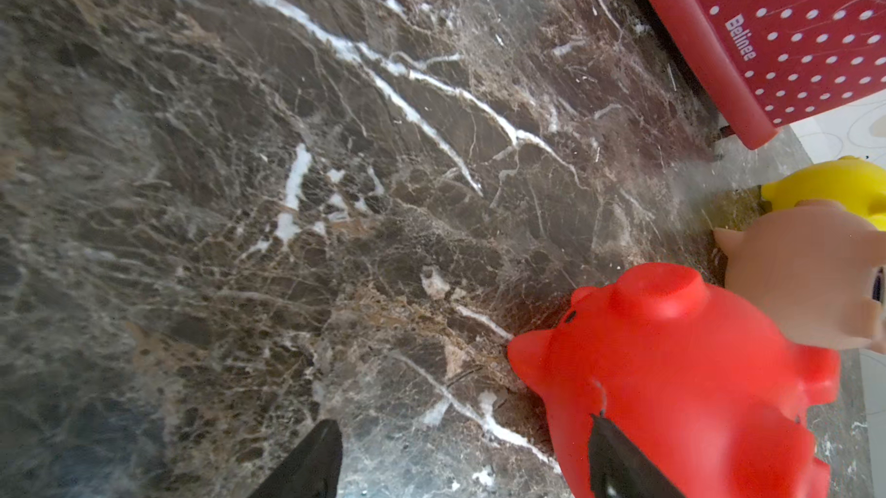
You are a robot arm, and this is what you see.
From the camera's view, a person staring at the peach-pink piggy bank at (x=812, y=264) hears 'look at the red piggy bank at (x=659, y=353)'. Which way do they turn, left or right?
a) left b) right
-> a) left
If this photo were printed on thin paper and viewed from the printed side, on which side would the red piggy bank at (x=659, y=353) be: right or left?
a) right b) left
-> a) right
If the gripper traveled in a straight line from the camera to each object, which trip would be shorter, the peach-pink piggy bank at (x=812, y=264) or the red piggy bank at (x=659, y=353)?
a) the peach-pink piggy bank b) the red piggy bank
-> b) the red piggy bank
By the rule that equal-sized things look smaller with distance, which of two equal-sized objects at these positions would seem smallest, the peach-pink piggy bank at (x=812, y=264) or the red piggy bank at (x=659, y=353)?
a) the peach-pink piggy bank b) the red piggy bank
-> a) the peach-pink piggy bank
